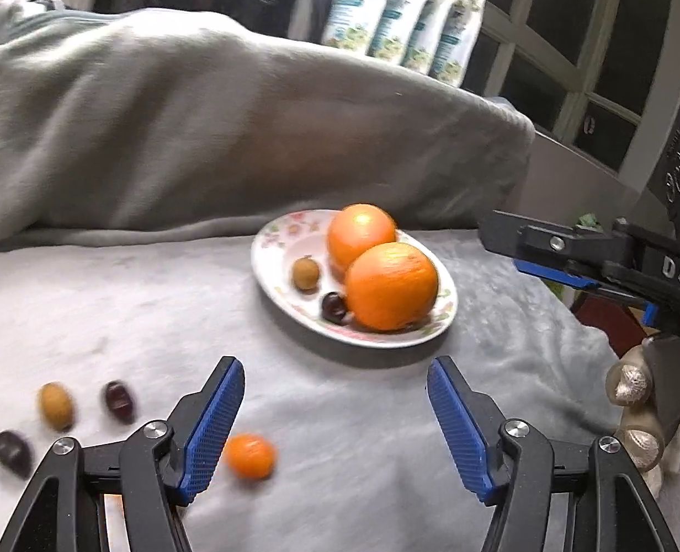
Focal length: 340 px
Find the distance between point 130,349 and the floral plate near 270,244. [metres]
Approx. 0.146m.
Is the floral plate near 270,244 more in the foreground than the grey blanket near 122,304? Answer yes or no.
No.
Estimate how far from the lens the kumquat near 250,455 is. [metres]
Approx. 0.153m.
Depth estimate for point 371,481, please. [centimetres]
Approx. 16.9cm.
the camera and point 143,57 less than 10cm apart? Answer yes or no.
No.
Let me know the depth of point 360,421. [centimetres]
Approx. 20.3cm.
